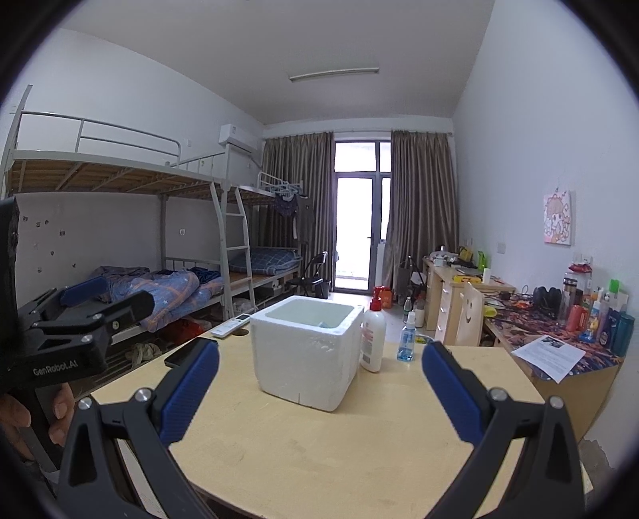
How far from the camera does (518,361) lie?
1.642 ft

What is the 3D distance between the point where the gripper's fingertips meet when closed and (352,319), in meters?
0.307

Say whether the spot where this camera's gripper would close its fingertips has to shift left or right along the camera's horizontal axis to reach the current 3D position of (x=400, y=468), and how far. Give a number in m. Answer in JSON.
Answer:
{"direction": "right", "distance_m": 0.114}

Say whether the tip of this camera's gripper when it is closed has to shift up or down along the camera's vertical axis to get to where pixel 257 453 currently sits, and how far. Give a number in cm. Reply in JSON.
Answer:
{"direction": "down", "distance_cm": 23.0}

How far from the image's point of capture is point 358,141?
12.157 ft

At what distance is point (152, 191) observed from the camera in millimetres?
2026

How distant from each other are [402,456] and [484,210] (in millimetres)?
2692

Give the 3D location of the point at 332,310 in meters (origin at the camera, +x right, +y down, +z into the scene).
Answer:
(0.028, 0.082, 0.525)

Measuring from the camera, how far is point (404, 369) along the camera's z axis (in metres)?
0.530

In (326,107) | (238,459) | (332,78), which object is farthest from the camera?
(326,107)

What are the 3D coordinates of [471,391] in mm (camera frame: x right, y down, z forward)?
(56, 44, 69)

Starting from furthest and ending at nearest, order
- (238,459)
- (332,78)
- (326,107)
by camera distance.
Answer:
(326,107) > (332,78) > (238,459)

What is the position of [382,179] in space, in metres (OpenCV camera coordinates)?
(1.020, -1.503, 3.702)

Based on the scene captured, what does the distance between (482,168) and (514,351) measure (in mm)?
2428

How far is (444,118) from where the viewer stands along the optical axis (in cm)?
310.1

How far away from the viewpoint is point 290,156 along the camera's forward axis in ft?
12.812

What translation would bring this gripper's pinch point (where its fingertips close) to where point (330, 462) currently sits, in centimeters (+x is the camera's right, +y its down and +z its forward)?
(1.4, 23.6, 14.2)

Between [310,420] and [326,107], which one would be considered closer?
[310,420]

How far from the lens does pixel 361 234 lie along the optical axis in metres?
3.943

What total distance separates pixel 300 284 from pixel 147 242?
1.990 metres

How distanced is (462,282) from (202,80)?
12.567 ft

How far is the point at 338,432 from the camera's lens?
13.25 inches

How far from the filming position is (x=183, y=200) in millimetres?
2630

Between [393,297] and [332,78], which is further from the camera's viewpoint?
[393,297]

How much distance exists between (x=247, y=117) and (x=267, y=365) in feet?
14.310

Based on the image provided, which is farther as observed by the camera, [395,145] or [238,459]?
[395,145]

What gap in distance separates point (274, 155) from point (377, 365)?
4280 mm
